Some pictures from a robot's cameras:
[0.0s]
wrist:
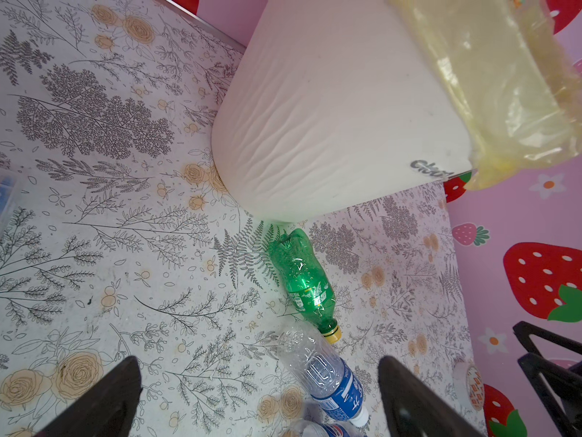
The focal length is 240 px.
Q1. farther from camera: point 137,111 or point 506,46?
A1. point 137,111

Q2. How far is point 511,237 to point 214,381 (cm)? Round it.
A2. 83

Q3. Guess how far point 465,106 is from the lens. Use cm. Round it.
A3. 16

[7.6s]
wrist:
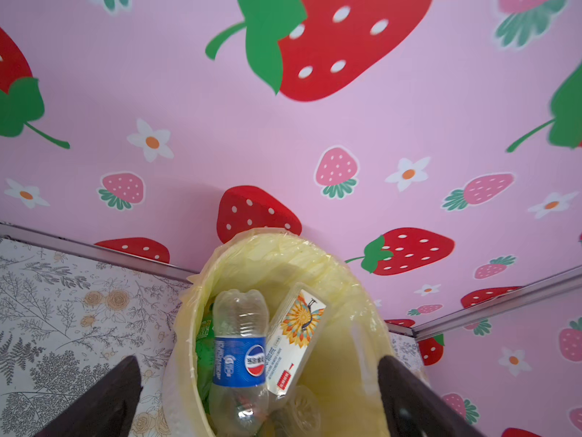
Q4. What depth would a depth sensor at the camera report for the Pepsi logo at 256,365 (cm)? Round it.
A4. 24

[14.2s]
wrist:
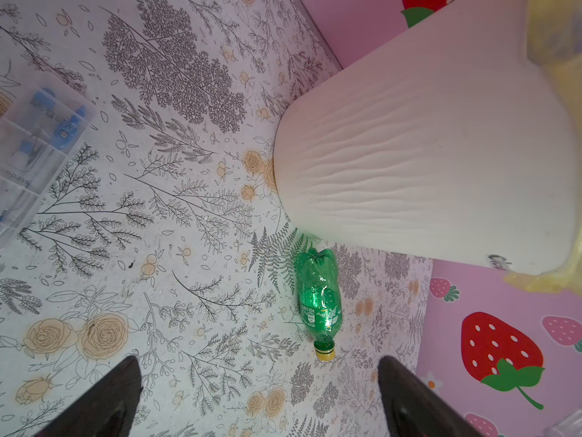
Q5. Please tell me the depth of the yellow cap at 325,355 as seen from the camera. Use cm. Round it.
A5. 38

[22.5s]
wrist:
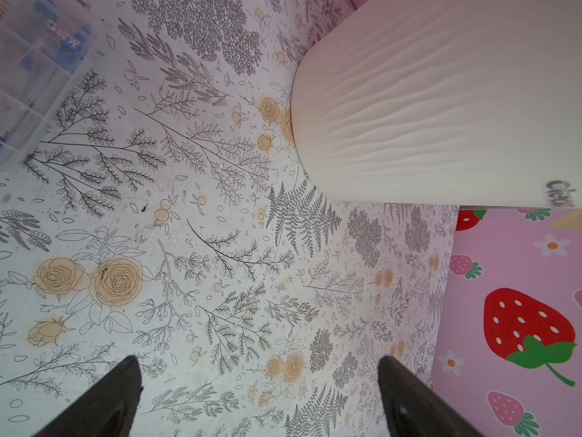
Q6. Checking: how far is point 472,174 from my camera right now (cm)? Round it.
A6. 23

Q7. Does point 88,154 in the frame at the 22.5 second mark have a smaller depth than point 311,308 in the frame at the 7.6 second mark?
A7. yes

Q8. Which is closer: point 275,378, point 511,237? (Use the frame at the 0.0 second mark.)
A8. point 275,378

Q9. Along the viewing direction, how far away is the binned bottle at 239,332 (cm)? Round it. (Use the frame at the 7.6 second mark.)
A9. 24

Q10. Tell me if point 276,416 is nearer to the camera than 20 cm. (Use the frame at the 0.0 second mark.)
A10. no

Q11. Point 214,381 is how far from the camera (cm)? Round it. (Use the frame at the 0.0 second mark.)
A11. 28

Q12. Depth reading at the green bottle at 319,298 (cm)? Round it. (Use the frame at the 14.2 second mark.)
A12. 35

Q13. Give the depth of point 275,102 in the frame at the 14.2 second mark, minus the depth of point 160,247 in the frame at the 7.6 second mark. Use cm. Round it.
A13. -15

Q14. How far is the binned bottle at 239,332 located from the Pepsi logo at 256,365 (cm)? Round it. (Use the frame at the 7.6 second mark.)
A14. 3

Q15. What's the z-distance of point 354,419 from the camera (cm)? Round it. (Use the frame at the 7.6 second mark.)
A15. 31

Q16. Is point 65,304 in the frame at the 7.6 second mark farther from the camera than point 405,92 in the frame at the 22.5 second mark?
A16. yes

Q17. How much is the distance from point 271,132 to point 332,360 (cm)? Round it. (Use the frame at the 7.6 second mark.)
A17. 33

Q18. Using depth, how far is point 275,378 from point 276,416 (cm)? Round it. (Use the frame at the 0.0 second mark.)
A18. 4

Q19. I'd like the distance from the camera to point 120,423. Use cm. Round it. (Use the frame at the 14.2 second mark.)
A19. 7

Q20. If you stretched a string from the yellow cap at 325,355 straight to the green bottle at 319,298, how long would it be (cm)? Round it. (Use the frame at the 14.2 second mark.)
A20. 10

